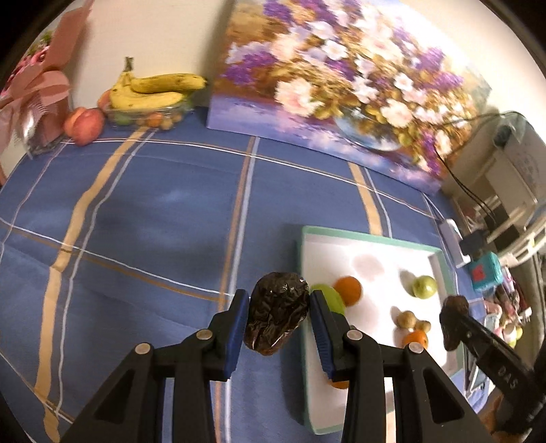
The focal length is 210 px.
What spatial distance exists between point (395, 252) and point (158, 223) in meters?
0.348

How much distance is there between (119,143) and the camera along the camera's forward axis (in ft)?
0.897

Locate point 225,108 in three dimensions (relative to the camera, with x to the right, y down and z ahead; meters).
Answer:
(-0.092, -0.239, 0.318)

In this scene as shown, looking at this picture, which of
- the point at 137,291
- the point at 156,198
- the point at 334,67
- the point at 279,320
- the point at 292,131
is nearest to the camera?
the point at 279,320

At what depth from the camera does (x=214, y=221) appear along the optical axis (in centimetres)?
24.9

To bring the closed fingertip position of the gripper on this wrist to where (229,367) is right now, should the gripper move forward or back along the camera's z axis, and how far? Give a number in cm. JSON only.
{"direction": "back", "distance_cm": 6.5}

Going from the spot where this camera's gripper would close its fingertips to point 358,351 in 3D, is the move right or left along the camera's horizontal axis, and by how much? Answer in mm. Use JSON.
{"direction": "right", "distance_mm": 30}

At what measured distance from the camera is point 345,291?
0.215 m

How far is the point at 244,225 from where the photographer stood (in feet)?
0.841

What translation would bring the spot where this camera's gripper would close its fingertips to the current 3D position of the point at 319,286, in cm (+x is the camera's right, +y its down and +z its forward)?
(4.5, 1.3, 7.7)

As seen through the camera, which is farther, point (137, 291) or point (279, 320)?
point (137, 291)

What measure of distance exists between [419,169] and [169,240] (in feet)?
1.749

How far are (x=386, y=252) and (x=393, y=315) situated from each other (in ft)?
0.327

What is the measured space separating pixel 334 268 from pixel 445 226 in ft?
1.190

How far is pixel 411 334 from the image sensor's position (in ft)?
0.706

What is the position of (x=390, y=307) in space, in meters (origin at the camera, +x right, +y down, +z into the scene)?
(0.160, 0.095, 0.250)

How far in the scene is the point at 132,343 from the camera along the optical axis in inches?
6.06

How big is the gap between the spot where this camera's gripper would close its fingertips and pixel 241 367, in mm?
106

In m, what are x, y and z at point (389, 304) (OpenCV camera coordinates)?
(0.158, 0.091, 0.252)

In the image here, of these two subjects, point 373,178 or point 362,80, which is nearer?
point 362,80

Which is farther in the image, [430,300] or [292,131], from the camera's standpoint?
[292,131]

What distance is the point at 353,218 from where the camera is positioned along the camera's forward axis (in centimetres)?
30.8

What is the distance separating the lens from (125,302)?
171mm

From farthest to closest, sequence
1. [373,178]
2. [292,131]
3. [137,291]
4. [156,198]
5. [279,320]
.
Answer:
[373,178]
[292,131]
[156,198]
[137,291]
[279,320]

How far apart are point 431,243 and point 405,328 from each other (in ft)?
0.745

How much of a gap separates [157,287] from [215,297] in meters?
0.063

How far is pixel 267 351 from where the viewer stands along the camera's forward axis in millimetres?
110
